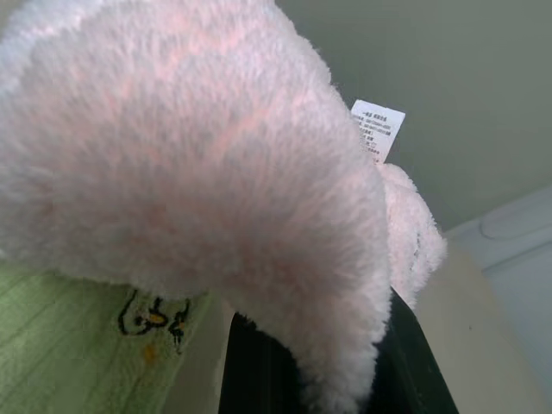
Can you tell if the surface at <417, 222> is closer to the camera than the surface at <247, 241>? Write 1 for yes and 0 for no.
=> 0
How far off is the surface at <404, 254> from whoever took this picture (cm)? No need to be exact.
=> The camera is 11 centimeters from the surface at <404, 254>.
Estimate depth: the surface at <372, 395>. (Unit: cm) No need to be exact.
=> The surface at <372, 395> sits about 6 centimeters away.
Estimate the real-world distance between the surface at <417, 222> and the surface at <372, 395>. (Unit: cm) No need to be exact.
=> It comes to 8 centimeters.
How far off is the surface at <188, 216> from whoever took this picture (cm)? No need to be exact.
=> 6 centimeters.
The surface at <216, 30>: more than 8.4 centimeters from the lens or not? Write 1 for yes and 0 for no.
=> 0
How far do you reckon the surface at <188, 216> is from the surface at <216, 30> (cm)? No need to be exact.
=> About 3 centimeters.
